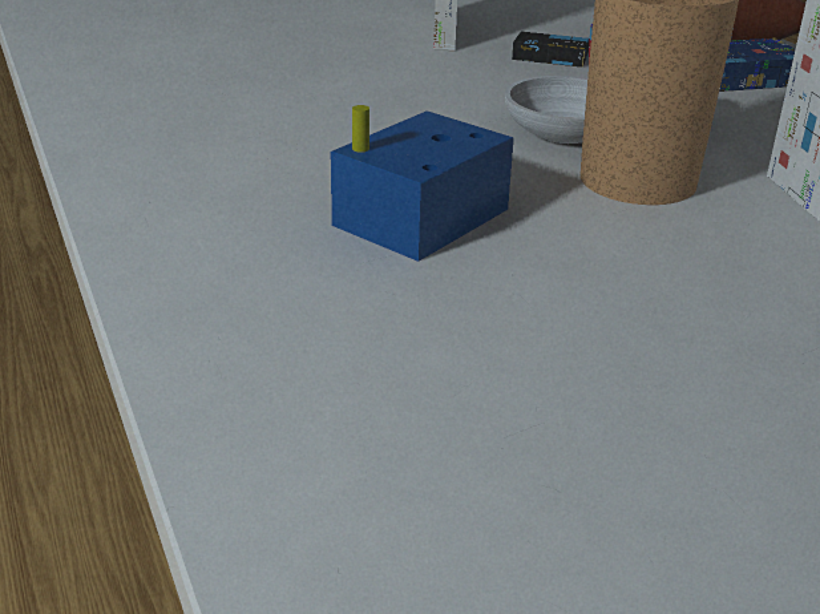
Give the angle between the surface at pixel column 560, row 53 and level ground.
89°
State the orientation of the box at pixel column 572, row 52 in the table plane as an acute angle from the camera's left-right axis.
17°
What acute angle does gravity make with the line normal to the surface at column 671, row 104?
88°
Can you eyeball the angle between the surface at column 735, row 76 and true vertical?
0°
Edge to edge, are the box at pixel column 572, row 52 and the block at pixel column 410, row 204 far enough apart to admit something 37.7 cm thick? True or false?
false
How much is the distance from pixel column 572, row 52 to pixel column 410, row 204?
37.2 cm
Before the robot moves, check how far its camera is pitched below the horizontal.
32°
